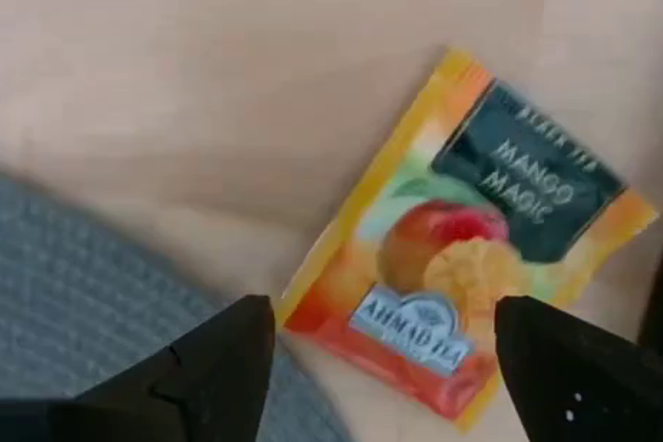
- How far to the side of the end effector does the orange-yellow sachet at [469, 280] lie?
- right 2.2 cm
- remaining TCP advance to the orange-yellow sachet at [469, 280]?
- 0.8 cm
